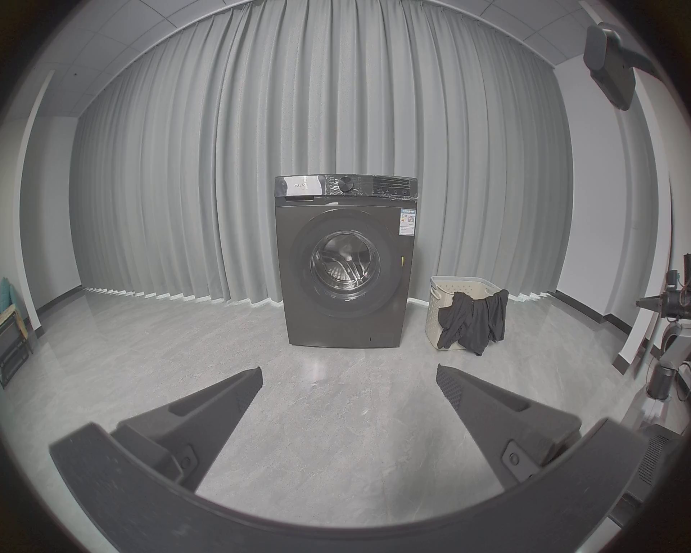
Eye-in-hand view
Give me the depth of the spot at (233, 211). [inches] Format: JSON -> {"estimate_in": 47.7}
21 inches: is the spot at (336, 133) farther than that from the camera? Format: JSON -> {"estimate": true}
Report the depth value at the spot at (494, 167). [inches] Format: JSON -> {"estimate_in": 44.4}
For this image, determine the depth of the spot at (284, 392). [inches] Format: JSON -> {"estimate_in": 26.9}
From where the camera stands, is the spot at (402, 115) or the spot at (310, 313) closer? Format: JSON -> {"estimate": "spot at (310, 313)"}
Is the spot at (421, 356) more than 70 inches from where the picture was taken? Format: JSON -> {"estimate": false}
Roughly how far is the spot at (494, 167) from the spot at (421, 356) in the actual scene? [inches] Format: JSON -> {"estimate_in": 61.4}
